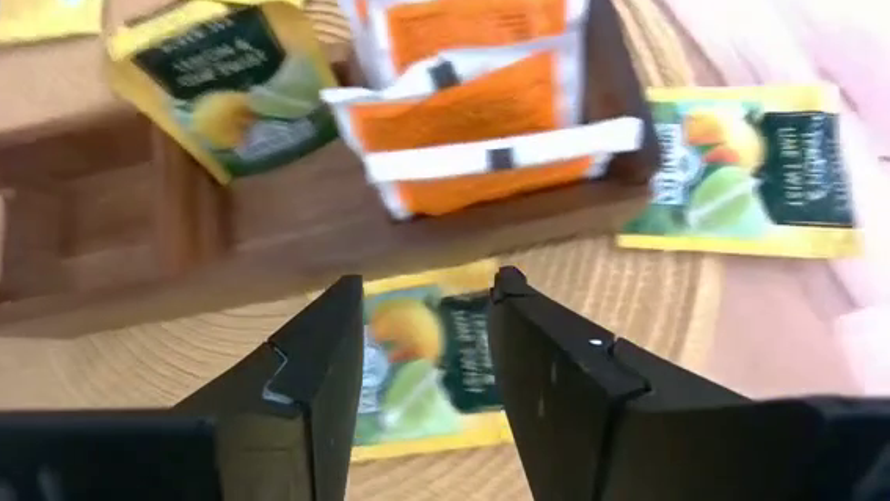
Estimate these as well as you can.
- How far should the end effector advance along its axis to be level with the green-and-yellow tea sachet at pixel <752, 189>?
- about 8.3 cm
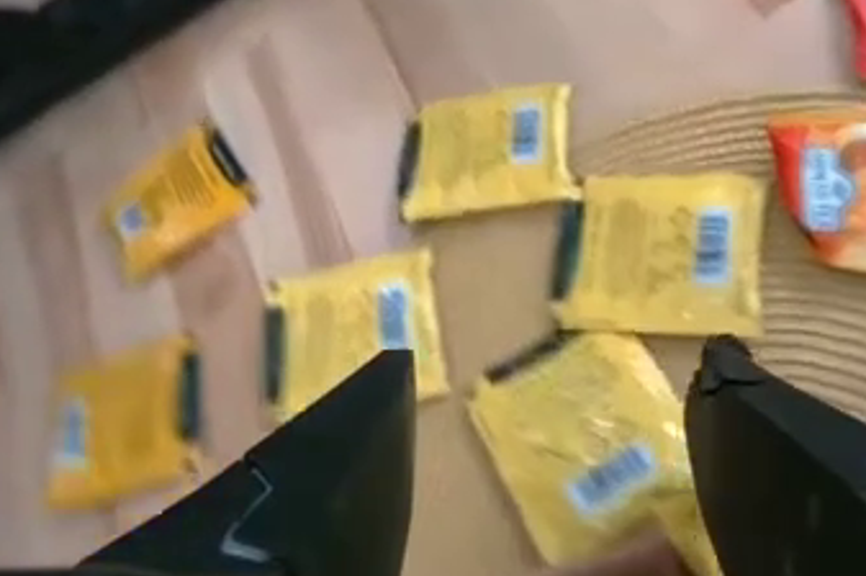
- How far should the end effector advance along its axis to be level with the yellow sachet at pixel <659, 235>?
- about 19.4 cm
